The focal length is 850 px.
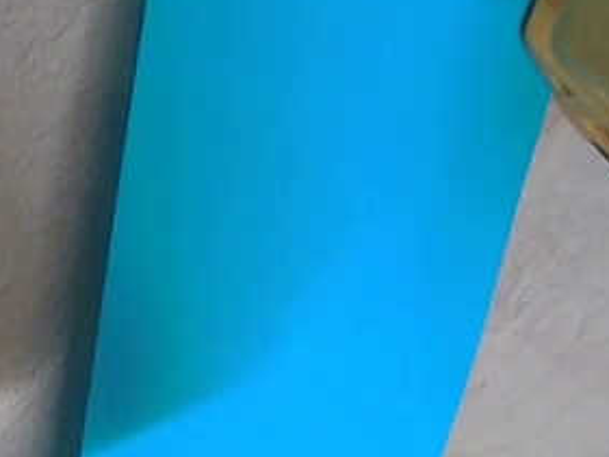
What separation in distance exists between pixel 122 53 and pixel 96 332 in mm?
33

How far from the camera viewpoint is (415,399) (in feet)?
0.537

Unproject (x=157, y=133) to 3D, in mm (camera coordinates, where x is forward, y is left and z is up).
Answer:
(90, 16, 10)

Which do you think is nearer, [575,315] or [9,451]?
[9,451]

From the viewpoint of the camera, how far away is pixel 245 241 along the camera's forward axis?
0.356 ft

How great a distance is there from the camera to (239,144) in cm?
10.1

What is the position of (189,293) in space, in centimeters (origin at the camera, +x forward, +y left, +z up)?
(10.4, 1.4, -0.8)

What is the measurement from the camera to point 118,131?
87 millimetres

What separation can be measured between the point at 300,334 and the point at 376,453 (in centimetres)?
4.6

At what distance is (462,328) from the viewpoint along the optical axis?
167 millimetres

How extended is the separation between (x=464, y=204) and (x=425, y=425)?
0.050m

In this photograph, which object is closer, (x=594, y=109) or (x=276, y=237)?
(x=276, y=237)

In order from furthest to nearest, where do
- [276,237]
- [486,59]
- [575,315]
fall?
[575,315] → [486,59] → [276,237]

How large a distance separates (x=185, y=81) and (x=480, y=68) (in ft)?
0.194

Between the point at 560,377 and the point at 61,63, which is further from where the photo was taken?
the point at 560,377

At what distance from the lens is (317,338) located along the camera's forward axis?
0.428 ft

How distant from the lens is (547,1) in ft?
0.432

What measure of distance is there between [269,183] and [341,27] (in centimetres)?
2.1

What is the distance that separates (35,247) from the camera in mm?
85

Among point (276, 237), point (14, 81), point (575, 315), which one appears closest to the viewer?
point (14, 81)

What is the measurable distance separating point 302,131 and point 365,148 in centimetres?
1.4

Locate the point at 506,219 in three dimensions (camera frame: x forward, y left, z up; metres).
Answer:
(0.161, -0.036, 0.001)

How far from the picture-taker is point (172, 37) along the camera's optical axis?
0.087 meters
